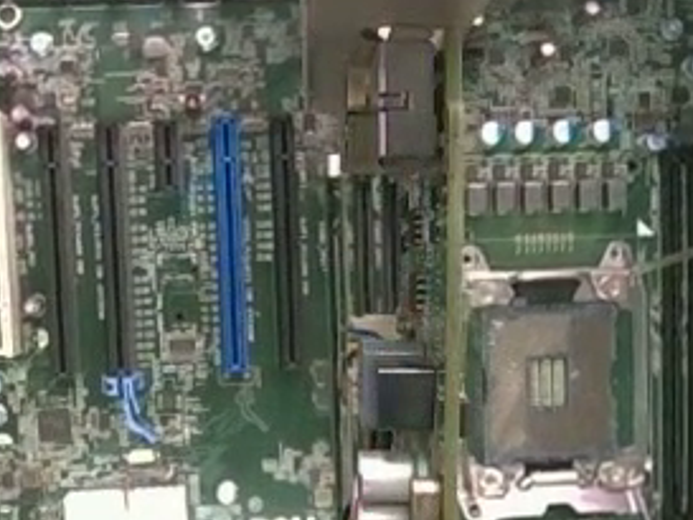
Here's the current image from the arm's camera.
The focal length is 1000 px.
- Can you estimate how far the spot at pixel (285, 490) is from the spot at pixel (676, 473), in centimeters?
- 14.8 cm
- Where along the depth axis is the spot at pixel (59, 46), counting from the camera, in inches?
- 14.1 in
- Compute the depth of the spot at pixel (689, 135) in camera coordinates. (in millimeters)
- 372 mm
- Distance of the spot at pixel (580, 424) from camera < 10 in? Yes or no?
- no
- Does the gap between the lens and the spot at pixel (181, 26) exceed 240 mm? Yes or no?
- yes
